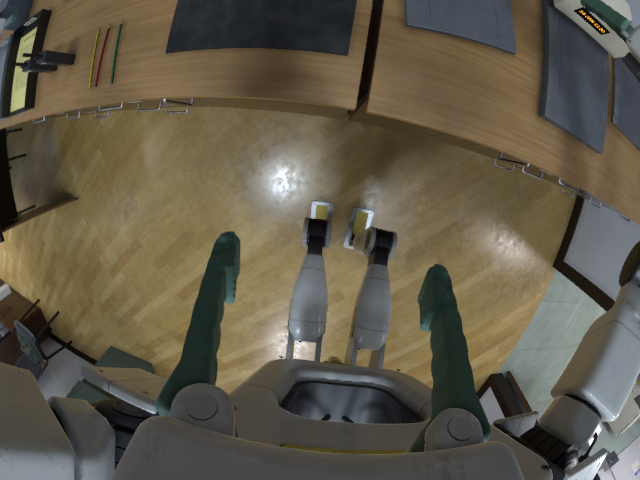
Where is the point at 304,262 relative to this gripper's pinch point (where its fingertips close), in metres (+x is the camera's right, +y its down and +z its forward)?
(-0.055, 0.047, 0.602)

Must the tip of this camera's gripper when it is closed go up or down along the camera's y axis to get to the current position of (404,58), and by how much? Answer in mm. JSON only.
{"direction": "up", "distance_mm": 355}

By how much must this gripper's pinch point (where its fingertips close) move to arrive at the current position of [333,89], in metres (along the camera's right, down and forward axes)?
(0.015, -0.291, 0.250)

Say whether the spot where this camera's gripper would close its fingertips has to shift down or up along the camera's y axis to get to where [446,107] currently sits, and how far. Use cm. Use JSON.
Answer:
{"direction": "up", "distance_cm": 27.2}

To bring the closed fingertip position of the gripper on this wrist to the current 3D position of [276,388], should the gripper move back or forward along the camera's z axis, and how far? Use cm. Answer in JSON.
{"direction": "forward", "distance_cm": 20.3}

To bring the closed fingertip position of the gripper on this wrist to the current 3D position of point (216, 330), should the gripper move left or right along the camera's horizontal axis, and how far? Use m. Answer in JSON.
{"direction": "left", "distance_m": 0.052}

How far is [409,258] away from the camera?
1411 mm

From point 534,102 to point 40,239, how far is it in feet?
11.153

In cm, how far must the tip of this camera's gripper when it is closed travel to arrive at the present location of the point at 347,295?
138.4

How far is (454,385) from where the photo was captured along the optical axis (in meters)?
0.080

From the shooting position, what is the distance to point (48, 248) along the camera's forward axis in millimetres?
1568

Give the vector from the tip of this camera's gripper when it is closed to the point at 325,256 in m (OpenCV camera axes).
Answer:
(0.021, 0.070, 1.255)

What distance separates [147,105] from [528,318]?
2759mm

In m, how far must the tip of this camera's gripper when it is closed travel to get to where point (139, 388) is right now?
0.248

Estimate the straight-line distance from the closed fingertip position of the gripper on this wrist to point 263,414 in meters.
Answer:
0.237

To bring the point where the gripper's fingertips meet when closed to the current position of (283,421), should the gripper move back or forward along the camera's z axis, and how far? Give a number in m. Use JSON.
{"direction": "forward", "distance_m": 0.093}

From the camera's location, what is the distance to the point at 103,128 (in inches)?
46.76

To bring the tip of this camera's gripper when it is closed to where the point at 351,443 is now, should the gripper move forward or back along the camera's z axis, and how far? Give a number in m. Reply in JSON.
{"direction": "forward", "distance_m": 0.059}

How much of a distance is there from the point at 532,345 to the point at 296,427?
2.457 meters

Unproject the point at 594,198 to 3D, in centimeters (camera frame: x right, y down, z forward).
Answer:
(135.7, -20.5, 79.2)
